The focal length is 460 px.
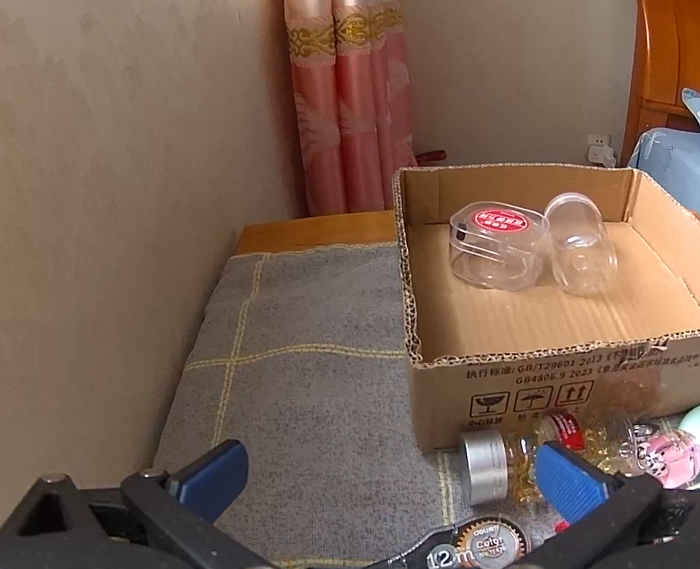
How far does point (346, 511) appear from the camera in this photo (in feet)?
0.741

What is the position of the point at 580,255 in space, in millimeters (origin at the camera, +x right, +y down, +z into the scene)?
(186, -28, 335)

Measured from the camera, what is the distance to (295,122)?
2.548 feet

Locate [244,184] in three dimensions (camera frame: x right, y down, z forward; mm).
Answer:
(-127, -122, 529)

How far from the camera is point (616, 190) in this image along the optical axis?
0.398 metres

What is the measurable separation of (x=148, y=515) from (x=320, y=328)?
0.269 metres

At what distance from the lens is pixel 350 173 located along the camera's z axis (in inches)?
29.24

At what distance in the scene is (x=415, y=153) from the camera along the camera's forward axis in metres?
1.389

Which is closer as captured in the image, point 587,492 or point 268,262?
point 587,492

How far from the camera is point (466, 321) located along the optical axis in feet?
1.021

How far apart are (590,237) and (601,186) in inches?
3.66

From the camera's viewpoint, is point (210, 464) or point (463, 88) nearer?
point (210, 464)

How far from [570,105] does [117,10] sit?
4.478 feet

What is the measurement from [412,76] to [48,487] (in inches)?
53.86

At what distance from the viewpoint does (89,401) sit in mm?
225

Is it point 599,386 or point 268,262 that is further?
point 268,262

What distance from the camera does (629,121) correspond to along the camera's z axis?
1.142 m

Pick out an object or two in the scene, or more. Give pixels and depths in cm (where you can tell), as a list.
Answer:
- silver cap (486, 467): 19.9 cm
- pink toy (671, 453): 19.2 cm
- red label (500, 221): 34.1 cm
- grey blanket (300, 367): 31.2 cm
- open cardboard box (580, 367): 20.3 cm
- clear plastic jar (580, 246)
